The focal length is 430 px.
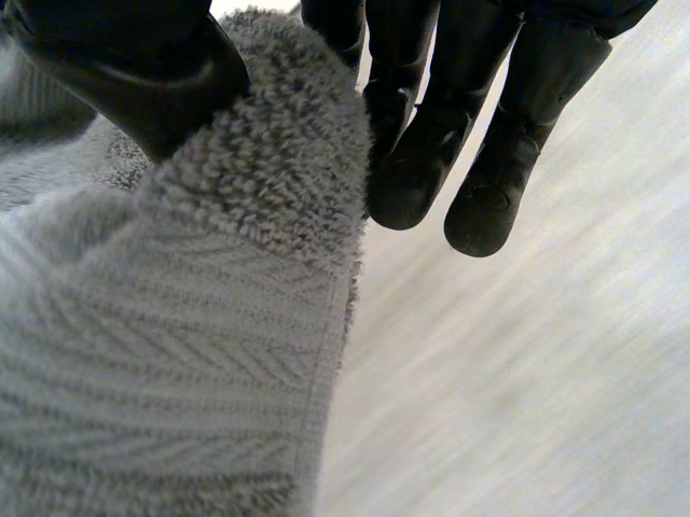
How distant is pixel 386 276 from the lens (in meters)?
0.597

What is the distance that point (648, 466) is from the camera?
42.9cm

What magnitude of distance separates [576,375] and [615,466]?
0.312ft

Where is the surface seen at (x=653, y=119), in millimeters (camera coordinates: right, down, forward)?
(407, -177, 547)

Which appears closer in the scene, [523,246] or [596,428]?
[596,428]

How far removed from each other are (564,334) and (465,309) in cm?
11.7

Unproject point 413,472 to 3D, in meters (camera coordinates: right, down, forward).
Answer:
(0.085, 0.255, 0.495)

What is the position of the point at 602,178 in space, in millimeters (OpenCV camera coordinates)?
(337, -99, 545)

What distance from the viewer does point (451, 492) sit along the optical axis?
1.558ft

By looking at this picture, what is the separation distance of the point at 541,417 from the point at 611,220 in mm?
257

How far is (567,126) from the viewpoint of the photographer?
0.582 meters

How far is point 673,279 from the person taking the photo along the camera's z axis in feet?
1.578

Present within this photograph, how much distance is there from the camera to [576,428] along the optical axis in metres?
0.460

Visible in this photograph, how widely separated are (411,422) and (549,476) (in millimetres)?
156

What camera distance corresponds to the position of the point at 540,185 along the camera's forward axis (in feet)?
1.866

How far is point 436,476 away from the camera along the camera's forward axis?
0.486 m

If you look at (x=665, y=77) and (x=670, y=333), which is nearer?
(x=670, y=333)

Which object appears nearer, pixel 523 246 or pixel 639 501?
pixel 639 501

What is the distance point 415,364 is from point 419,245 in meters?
0.164

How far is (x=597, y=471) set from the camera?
0.440m

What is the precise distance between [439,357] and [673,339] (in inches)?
9.99
